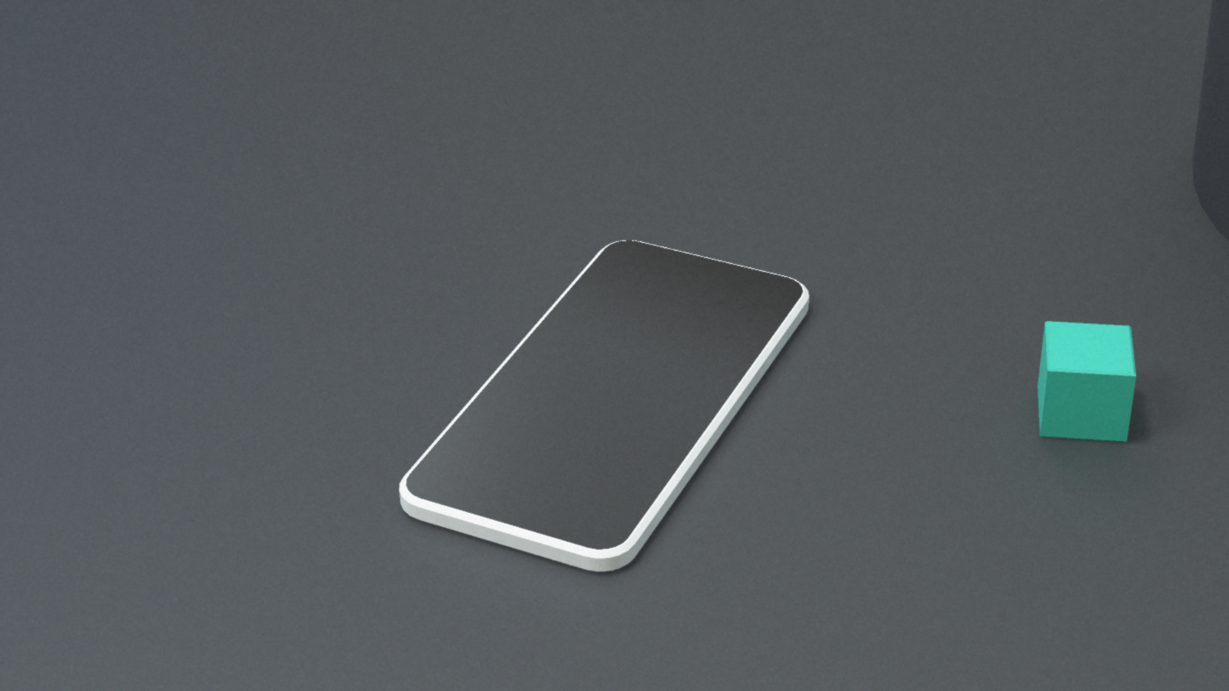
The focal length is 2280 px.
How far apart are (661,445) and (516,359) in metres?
0.065

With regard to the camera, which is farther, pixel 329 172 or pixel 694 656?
pixel 329 172

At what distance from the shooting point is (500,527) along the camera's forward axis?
2.191ft

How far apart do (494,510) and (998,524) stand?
0.490 feet

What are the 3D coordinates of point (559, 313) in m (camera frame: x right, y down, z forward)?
(-0.018, -0.011, 0.756)

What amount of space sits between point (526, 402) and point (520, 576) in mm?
74

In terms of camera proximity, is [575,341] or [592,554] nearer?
[592,554]

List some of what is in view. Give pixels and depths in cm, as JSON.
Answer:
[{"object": "phone", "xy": [607, 405], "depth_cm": 71.4}]

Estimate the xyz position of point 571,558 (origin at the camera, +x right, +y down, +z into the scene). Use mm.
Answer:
(-12, 62, 660)

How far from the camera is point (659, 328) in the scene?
0.748 metres

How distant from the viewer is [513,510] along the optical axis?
672 mm

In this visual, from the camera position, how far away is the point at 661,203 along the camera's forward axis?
0.828m

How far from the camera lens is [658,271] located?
0.776 metres

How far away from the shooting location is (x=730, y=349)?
29.06 inches

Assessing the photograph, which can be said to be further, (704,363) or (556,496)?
(704,363)

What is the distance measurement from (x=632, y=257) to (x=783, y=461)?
11.4 centimetres

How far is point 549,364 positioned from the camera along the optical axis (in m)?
0.733

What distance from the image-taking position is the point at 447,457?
694 millimetres
